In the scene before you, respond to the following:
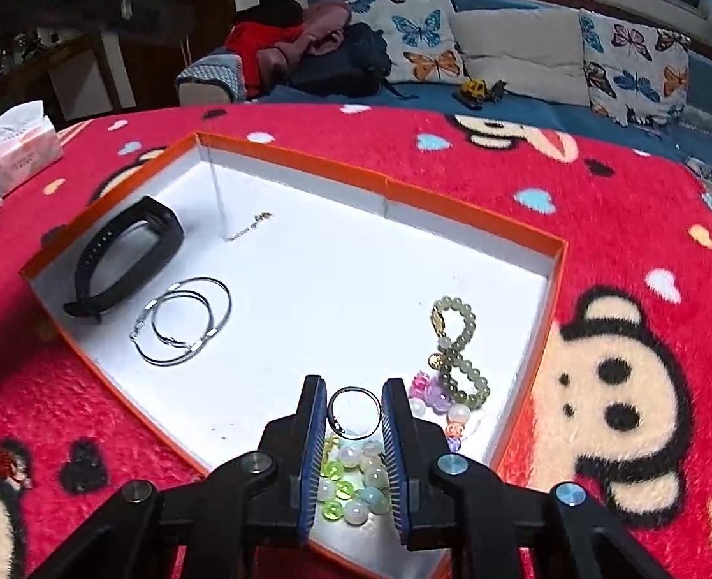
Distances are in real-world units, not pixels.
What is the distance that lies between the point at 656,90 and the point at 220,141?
1822mm

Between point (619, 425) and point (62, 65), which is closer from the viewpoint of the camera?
point (619, 425)

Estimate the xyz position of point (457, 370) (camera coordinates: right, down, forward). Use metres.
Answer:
(0.048, 0.038, 0.179)

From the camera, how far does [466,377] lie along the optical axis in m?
0.176

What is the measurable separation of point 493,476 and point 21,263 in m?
0.372

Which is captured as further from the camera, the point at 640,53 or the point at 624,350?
the point at 640,53

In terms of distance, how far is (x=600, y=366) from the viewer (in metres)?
0.174

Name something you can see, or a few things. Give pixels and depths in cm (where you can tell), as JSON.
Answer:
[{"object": "orange-rimmed white cardboard tray", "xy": [553, 289], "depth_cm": 18.1}, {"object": "small metal ring", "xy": [352, 412]}]

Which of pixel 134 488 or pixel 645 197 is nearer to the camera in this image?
pixel 134 488

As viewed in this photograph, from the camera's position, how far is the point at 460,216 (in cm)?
22.5

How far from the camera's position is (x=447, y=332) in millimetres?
194

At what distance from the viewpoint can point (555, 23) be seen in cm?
118.5

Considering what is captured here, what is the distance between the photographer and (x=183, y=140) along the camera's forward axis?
0.954 feet

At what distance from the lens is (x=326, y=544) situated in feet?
0.428

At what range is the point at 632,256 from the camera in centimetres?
22.3

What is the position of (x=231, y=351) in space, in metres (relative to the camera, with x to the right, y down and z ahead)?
(-0.064, 0.032, 0.191)

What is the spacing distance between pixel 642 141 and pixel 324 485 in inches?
61.18

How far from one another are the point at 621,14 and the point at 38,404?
2.300 m
